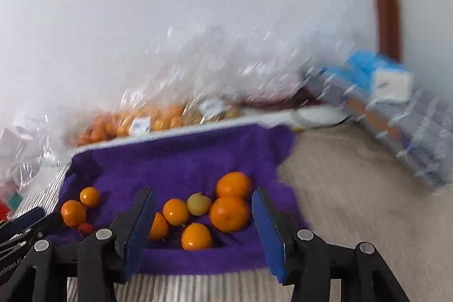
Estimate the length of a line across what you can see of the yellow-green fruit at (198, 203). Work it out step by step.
Real size ≈ 2.7 cm
Edge pixels: (192, 215), (204, 195)
Size in the image = sqrt((204 - 192)^2 + (215 - 195)^2) = 23 px
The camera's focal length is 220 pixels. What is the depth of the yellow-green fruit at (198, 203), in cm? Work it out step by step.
Depth = focal length * real size / size in the image = 220 * 2.7 / 23 = 25.8 cm
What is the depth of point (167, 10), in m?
0.415
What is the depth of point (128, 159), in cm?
38.0
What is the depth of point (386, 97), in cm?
27.3
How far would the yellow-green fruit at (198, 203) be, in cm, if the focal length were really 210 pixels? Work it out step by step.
Depth = focal length * real size / size in the image = 210 * 2.7 / 23 = 24.7 cm
